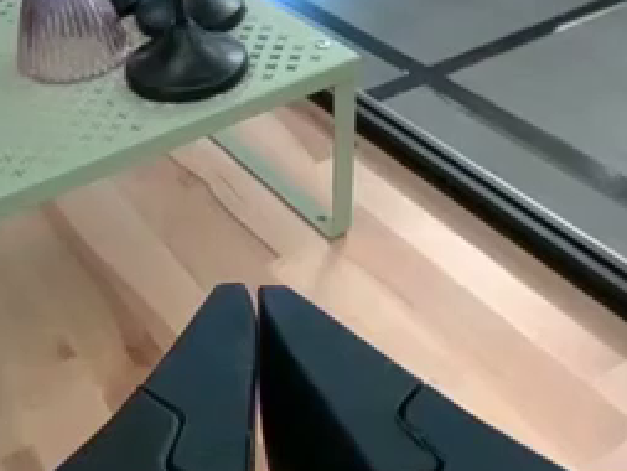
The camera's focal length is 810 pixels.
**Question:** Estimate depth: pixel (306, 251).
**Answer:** 54cm, roughly.

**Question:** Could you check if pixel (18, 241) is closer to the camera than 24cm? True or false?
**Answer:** False.

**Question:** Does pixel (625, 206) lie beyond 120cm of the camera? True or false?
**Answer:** True.

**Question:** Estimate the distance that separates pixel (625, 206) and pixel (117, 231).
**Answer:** Straight line: 156cm.

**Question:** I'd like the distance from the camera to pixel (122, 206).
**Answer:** I'd estimate 57cm.

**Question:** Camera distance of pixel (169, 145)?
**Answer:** 40cm or so.

